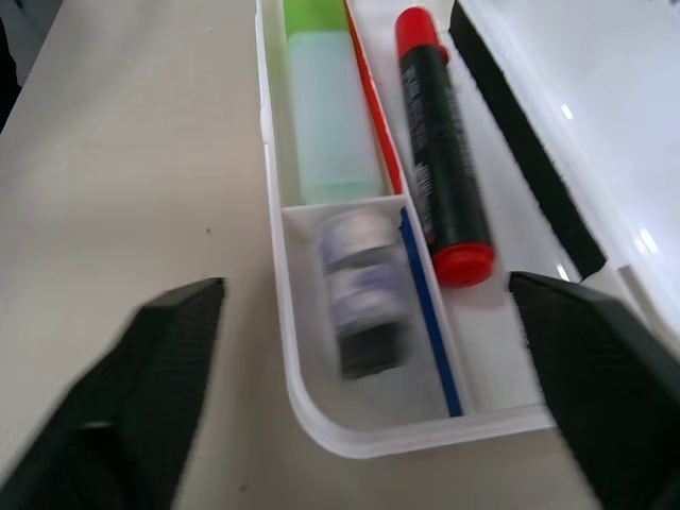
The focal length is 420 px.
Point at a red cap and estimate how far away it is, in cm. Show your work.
Location: (461, 265)
Edge pixels: (436, 272), (494, 257)
Span in pixels = sqrt((494 - 436)^2 + (272 - 257)^2) = 60 px
True span ≈ 1.6 cm
Depth = focal length * true span / span in pixels = 420 * 1.6 / 60 = 11.2 cm
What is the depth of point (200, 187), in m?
0.140
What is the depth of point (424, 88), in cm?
14.9
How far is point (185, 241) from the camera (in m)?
0.128
